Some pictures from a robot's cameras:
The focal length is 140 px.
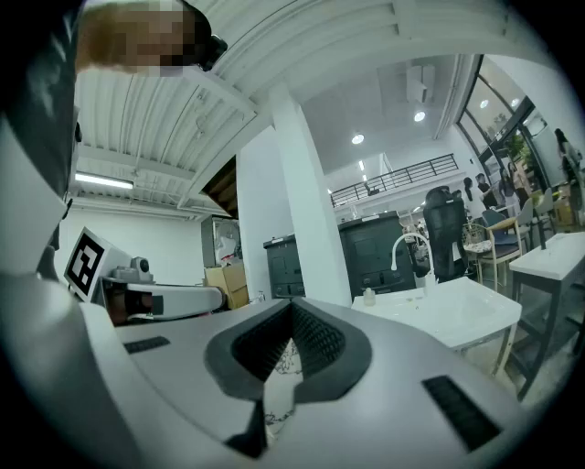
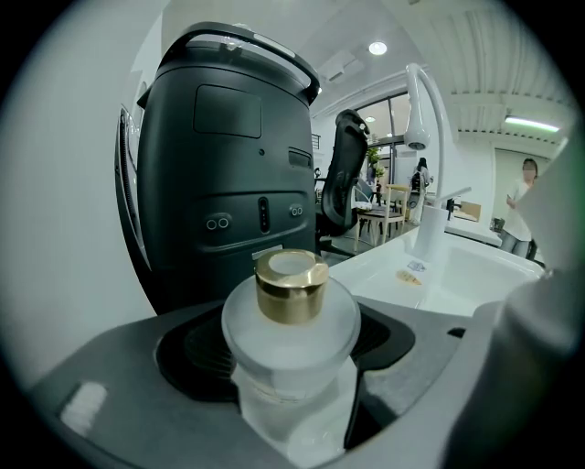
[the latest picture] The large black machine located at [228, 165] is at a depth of 0.3 metres.
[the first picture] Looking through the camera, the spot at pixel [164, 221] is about 2.9 metres away.
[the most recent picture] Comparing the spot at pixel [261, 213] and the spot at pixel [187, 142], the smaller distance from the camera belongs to the spot at pixel [187, 142].
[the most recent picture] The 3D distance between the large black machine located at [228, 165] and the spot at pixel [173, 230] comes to 0.2 metres.
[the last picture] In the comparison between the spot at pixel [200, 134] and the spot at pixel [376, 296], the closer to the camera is the spot at pixel [376, 296].
